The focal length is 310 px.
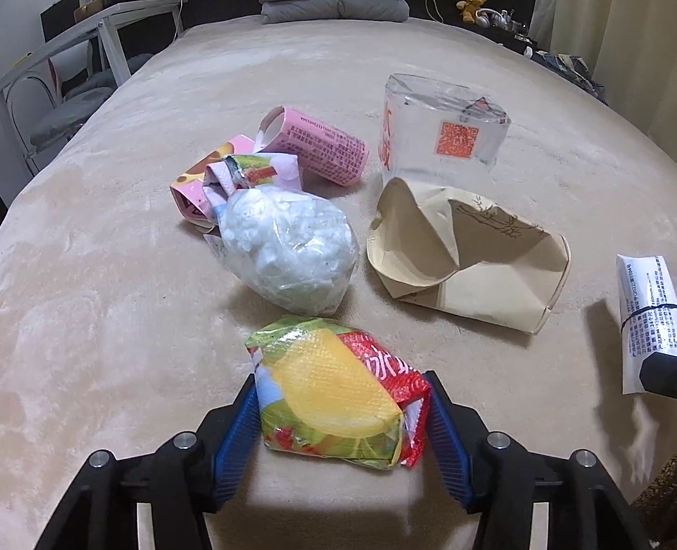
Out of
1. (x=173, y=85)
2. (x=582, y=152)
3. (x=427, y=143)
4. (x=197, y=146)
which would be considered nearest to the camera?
(x=427, y=143)

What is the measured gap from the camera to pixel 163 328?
0.425ft

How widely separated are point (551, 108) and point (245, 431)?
0.58 m

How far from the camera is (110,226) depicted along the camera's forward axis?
0.564 ft

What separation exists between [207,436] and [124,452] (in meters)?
0.06

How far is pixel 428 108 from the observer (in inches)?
5.01

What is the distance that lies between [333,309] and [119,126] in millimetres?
346

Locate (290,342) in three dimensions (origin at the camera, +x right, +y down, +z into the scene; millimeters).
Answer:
(-16, 22, 103)

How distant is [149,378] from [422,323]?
0.411 ft

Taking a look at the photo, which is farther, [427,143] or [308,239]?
[427,143]

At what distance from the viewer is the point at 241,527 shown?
8.2cm

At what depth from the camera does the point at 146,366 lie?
0.12 meters

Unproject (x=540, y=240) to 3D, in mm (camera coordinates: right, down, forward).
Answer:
(91, -17, 122)

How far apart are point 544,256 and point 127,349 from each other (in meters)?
0.20

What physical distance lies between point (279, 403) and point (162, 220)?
0.469 ft

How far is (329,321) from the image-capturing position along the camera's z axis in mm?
112

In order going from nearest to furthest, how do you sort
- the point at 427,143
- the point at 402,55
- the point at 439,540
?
the point at 439,540
the point at 427,143
the point at 402,55

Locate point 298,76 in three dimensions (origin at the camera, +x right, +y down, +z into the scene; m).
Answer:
(-0.052, -0.254, 0.341)

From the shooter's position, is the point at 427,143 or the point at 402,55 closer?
the point at 427,143

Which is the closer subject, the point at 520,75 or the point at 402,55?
the point at 402,55

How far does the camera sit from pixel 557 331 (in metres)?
0.14

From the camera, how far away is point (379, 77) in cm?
34.7

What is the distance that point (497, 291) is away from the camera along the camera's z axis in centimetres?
13.1
